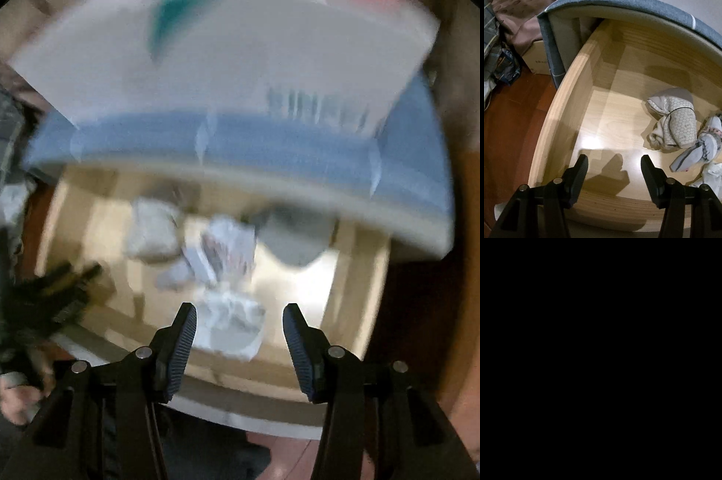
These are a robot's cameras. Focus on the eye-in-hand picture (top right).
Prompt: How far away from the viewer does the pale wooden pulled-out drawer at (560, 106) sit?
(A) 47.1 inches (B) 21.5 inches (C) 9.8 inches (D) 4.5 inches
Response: D

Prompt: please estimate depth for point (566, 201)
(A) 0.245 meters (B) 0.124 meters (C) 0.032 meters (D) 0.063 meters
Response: D

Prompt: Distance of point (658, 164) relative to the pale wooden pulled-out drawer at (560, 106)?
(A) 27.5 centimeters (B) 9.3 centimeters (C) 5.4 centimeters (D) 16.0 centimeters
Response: D

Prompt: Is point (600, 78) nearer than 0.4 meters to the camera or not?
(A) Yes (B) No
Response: A

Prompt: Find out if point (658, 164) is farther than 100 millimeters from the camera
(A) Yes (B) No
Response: A

